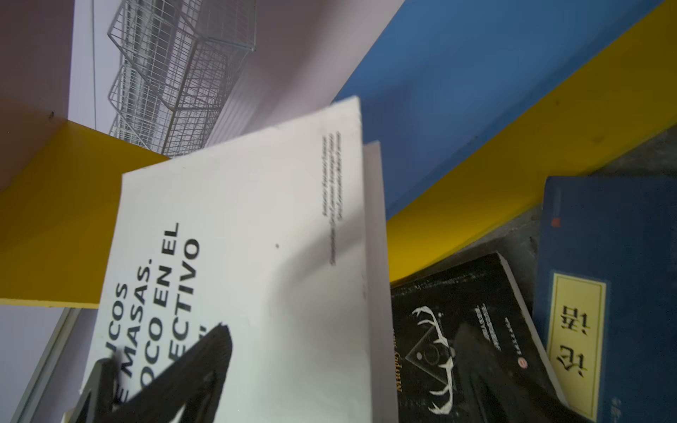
Check the distance from my fingertips to the black wolf-eyed book at pixel x=473, y=294.
7.8 inches
how far ahead of the gripper tips is the yellow title label at pixel x=579, y=295 along its axis
2.8 inches
Tell me the sideways offset of the yellow title label at pixel x=579, y=295 relative to the end effector.
right 7.3 inches
